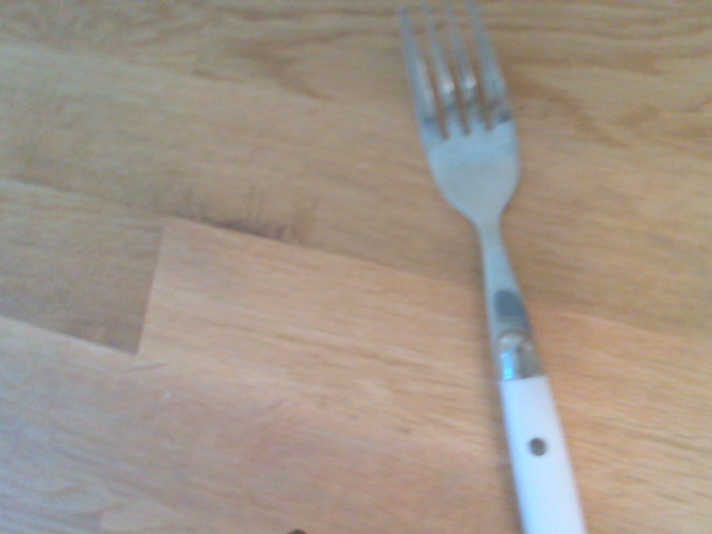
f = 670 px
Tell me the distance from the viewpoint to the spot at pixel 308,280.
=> 0.212 m
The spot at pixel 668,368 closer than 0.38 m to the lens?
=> yes
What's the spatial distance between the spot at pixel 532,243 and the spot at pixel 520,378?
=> 0.040 m
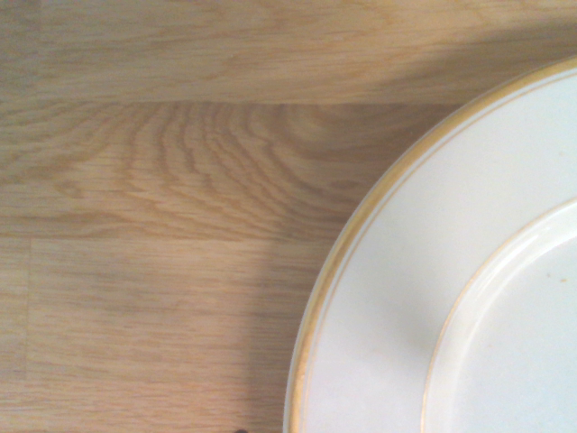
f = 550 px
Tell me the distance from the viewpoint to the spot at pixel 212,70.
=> 0.200 m
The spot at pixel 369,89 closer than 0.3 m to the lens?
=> yes
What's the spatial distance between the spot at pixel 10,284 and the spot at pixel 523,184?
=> 0.178 m
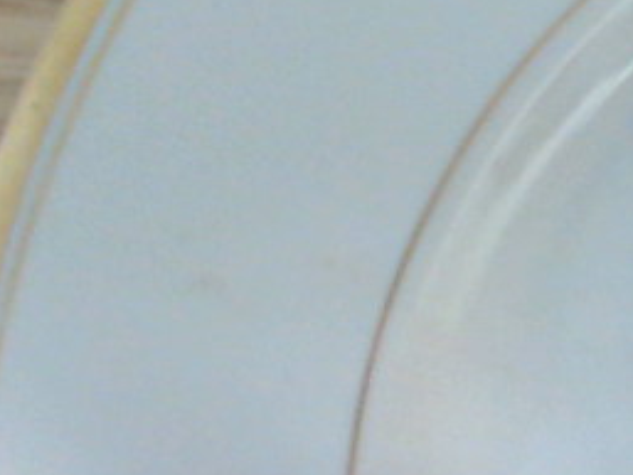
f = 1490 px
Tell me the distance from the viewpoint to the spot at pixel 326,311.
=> 0.162 m
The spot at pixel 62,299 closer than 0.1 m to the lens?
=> no
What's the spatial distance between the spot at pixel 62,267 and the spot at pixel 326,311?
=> 0.028 m
